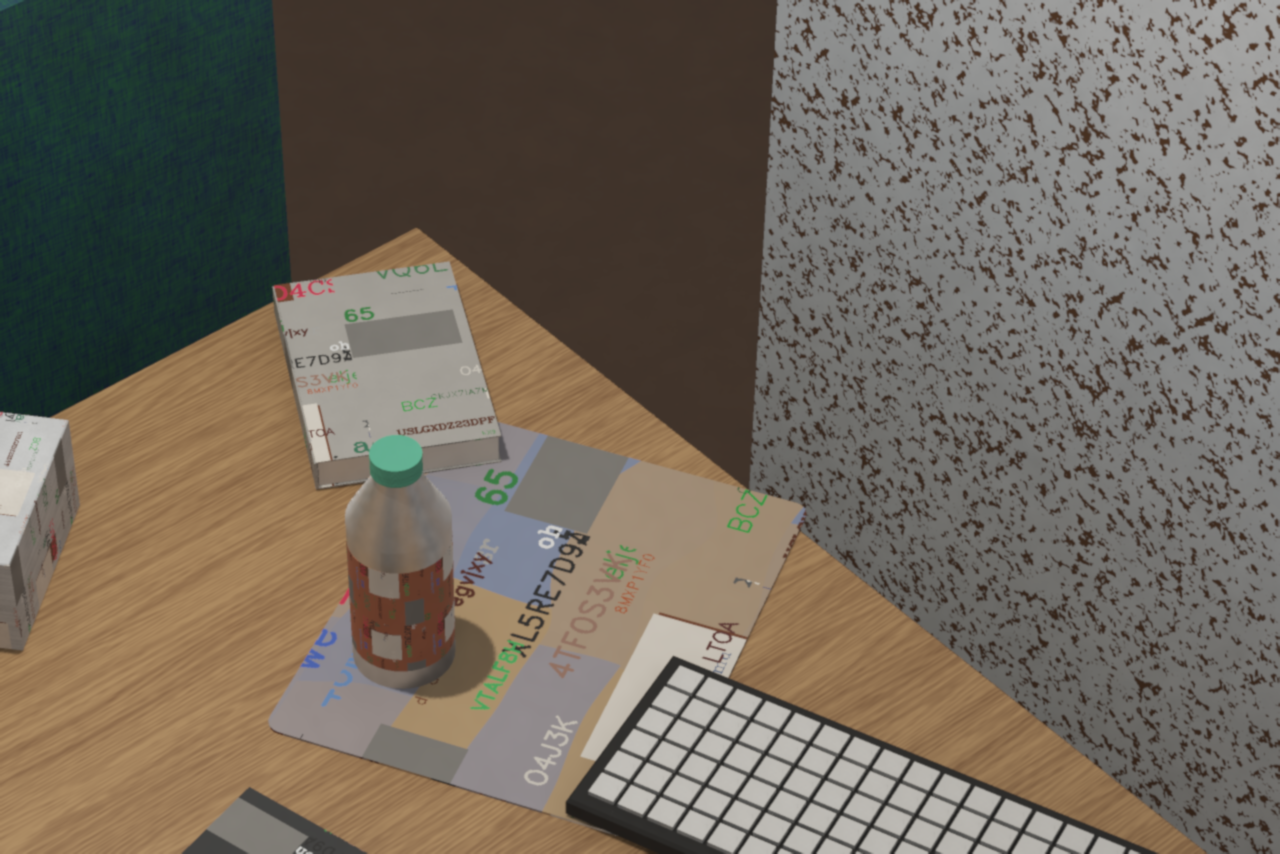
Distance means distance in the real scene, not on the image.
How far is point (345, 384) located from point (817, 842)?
1.530 feet

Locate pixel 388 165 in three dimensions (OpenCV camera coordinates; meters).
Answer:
(-0.265, -0.275, 3.498)

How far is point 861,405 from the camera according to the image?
2.584m

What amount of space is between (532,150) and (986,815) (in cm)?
175.3

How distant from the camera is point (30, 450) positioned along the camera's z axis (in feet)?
6.551

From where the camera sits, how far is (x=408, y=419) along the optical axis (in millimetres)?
2094

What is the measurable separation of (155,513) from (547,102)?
1.585 meters

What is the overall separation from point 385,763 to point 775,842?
233mm

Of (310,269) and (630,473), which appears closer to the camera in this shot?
(630,473)

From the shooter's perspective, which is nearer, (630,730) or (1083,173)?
(630,730)

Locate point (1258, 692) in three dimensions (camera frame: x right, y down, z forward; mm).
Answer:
(439, 188, 2357)

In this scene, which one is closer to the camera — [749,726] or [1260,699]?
[749,726]

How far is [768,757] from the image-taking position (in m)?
1.901

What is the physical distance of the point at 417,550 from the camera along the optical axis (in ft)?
6.176

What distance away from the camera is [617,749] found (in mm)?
1908

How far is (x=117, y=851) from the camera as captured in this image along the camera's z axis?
6.121 ft

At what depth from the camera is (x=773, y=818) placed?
186.8cm

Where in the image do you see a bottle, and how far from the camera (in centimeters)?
[400, 570], 189.0 centimeters
